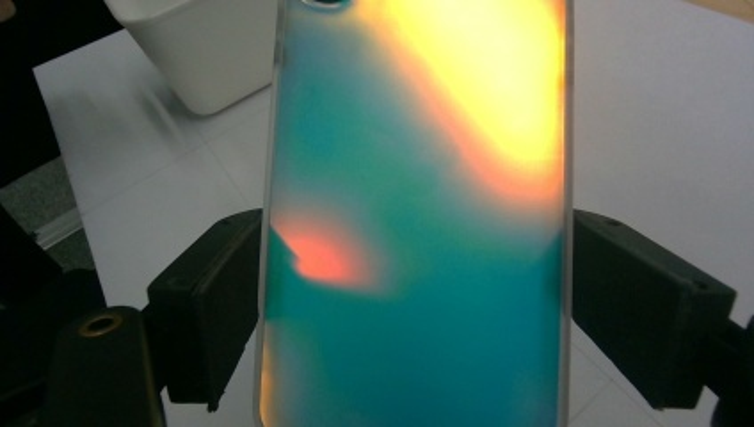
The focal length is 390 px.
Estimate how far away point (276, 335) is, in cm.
8.0
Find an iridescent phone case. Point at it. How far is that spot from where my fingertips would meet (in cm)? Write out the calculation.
Where the fingertips would meet: at (406, 235), depth ≈ 11.2 cm
Iridescent phone case: at (411, 337), depth ≈ 8.0 cm
Ahead = object depth - fingertip depth = 8.0 - 11.2 = -3.2 cm
Right of the fingertips ≈ -0.2 cm
Down from the fingertips ≈ 1.9 cm
Distance = sqrt(ahead^2 + right^2 + down^2) = sqrt((-3.2)^2 + (-0.2)^2 + 1.9^2) = 3.7 cm
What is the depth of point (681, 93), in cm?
27.6
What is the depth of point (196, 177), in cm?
29.8
